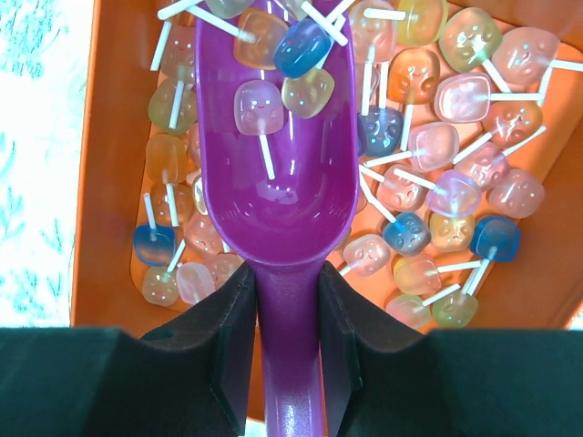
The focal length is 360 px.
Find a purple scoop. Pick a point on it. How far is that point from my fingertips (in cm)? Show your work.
Where the fingertips would meet: at (288, 268), depth: about 14.9 cm
Purple scoop: at (284, 223), depth: about 14.2 cm
Forward = object depth - fingertip depth = 14.2 - 14.9 = -0.7 cm
Right of the fingertips: about -0.1 cm
Down from the fingertips: about -1.9 cm
Distance = sqrt(forward^2 + right^2 + down^2) = sqrt((-0.7)^2 + (-0.1)^2 + (-1.9)^2) = 2.0 cm
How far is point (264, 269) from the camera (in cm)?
12.3
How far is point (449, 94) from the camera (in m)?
0.15
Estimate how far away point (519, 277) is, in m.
0.16
